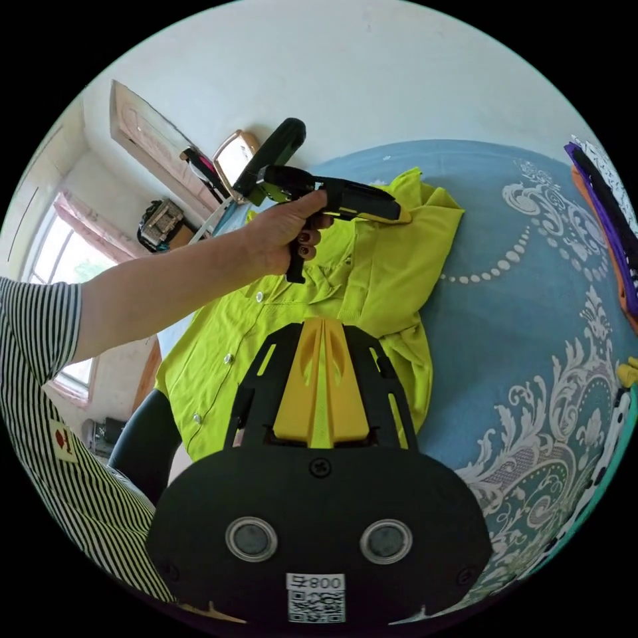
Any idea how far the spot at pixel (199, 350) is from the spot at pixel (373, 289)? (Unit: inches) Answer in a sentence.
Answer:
The actual distance between the spot at pixel (199, 350) and the spot at pixel (373, 289) is close to 16.8in.
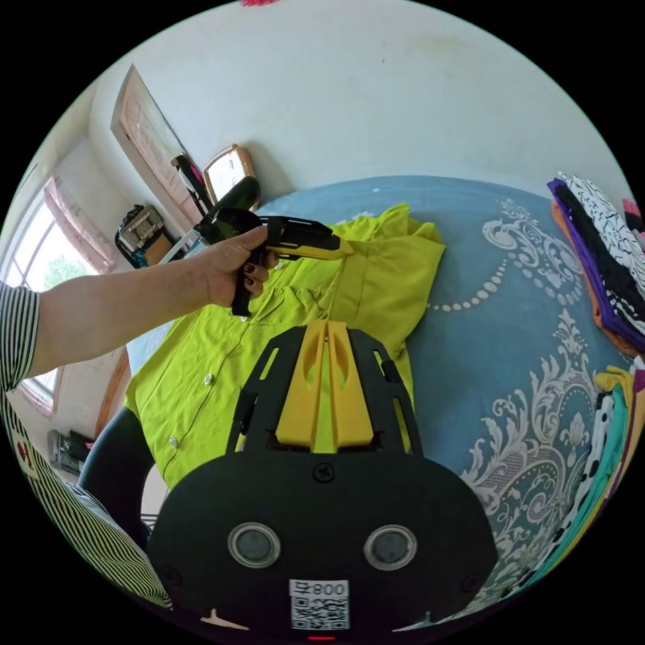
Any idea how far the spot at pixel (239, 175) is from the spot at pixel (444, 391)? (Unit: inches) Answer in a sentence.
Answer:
The actual distance between the spot at pixel (239, 175) and the spot at pixel (444, 391) is close to 42.8in.
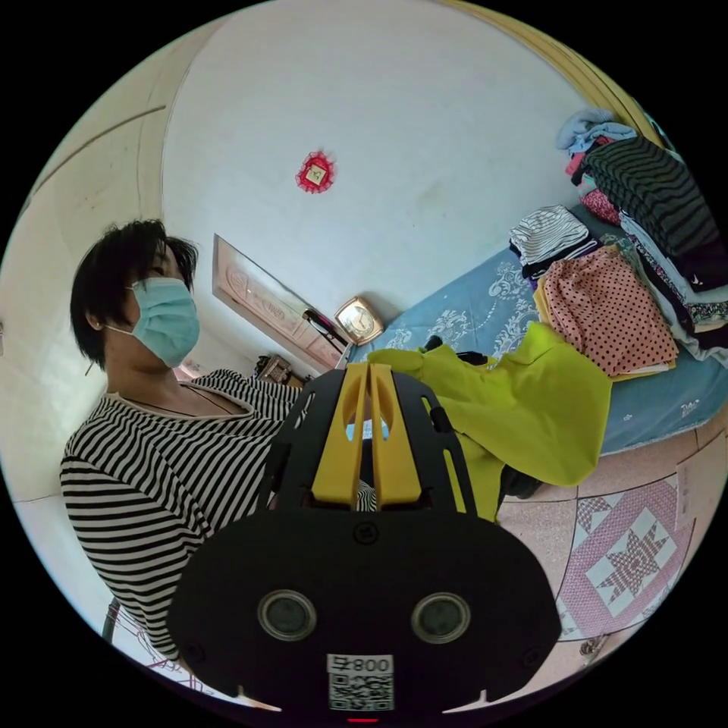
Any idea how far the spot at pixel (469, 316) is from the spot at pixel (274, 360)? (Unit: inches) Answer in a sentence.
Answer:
The actual distance between the spot at pixel (469, 316) and the spot at pixel (274, 360) is close to 105.4in.
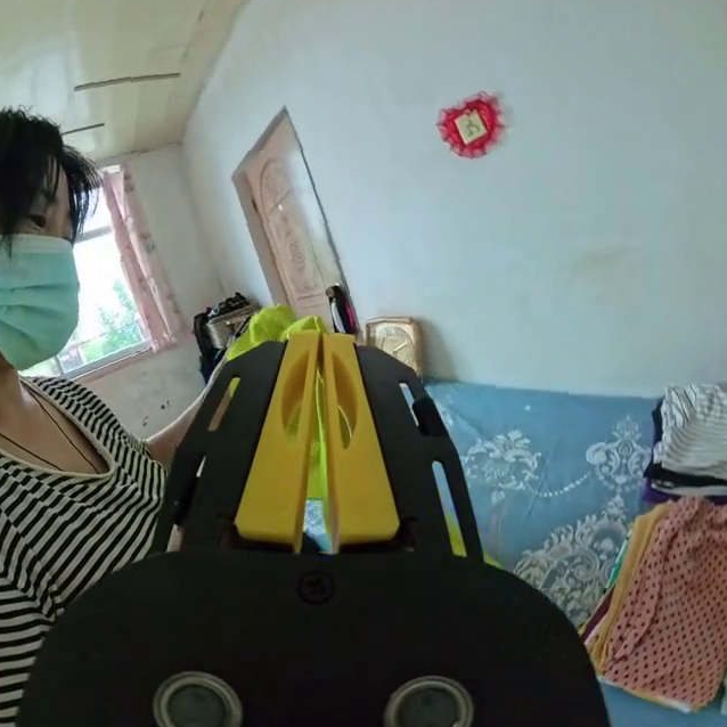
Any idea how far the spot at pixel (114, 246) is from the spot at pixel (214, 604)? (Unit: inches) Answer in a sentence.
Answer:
The actual distance between the spot at pixel (114, 246) and the spot at pixel (214, 604) is close to 159.4in.
